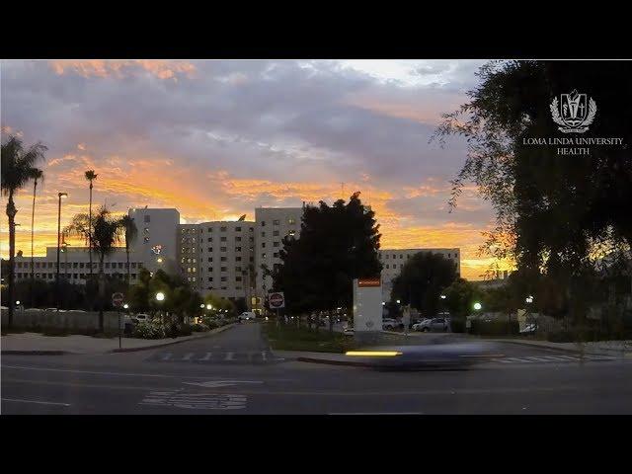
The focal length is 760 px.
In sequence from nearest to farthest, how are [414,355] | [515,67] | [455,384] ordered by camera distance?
[515,67] → [455,384] → [414,355]

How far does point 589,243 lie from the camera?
37.9 feet

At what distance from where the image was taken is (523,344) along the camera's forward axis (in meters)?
33.5

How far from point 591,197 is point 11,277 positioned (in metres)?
33.4

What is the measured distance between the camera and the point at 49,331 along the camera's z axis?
41.0 m

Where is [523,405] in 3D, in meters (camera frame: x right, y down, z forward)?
(3.57, 2.89, 13.07)

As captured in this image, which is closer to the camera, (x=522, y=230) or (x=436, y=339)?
(x=522, y=230)

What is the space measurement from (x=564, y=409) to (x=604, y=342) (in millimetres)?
1342

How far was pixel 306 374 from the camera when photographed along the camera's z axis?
1977cm

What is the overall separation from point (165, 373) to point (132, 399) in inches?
233

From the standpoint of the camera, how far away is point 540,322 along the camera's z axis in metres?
17.7

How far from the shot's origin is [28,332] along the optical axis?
39.9 m

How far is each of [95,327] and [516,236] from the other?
40257 mm

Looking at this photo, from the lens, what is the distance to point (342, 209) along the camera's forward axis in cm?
4416

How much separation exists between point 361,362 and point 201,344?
20831mm

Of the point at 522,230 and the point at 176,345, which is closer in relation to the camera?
the point at 522,230

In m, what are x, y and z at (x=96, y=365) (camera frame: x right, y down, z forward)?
(-6.34, 3.72, 21.98)

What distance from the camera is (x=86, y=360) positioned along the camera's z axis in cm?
2427

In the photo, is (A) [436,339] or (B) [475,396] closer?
(B) [475,396]

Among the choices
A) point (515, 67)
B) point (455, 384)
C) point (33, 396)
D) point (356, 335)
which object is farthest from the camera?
point (356, 335)

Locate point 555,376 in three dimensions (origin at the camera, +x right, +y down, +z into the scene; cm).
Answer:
(585, 342, 1862)

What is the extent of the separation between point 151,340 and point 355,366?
24508mm

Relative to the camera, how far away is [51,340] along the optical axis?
3647 centimetres
